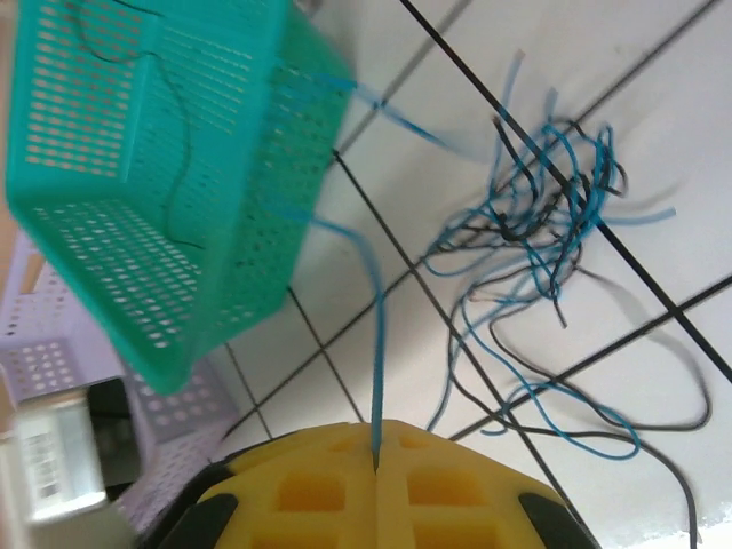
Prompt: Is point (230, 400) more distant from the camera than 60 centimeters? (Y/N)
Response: N

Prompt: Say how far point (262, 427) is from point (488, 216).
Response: That's roughly 26.2 centimeters.

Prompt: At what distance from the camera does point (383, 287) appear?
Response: Roughly 30.3 centimeters from the viewpoint.

